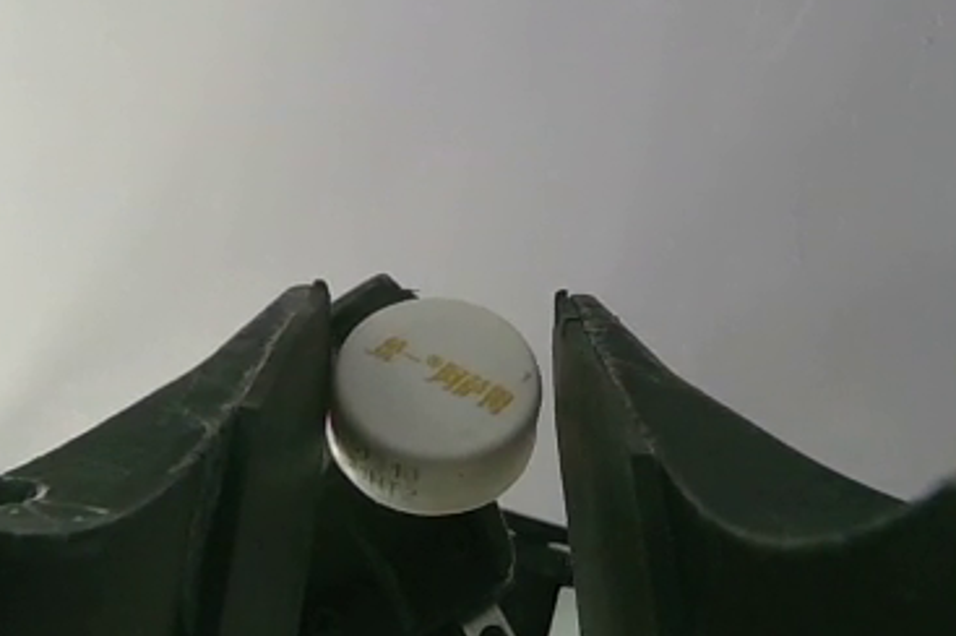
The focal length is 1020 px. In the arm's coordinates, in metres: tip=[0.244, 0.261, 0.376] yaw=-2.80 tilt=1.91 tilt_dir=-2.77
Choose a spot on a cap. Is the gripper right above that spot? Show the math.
Cap: pixel (436, 397)
Spot straight below the gripper: (438, 309)
Offset right in the image ≈ -0.013 m
Offset up in the image ≈ 0.000 m
Image right, in the arm's axes = (cos(yaw), sin(yaw)) = (cos(-2.80), sin(-2.80)) = (-0.942, -0.335)
Image up, in the arm's axes = (-sin(yaw), cos(yaw)) = (0.335, -0.942)
Move = offset right × image right + offset up × image up = -0.013 × (-0.942, -0.335) + 0.000 × (0.335, -0.942) = (0.012, 0.004) m
New position = tip + move = (0.244, 0.261) + (0.012, 0.004) = (0.256, 0.265) m
Distance to move = √(0.012² + 0.004²) = 0.013 m
Lined up (within 0.02 m)? 0.013 < 0.02, so yes
